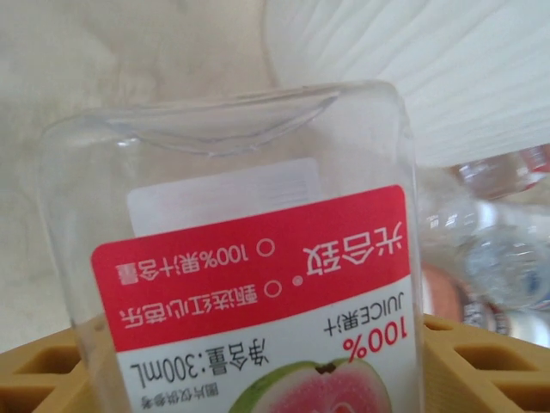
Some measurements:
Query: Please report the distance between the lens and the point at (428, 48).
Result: 6.0 inches
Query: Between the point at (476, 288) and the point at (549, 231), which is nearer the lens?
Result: The point at (476, 288)
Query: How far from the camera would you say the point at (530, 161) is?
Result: 10.9 inches
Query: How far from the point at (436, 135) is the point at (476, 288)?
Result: 5.0 inches
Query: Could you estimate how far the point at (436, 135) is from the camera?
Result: 8.1 inches
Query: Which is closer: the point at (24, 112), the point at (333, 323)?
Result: The point at (333, 323)
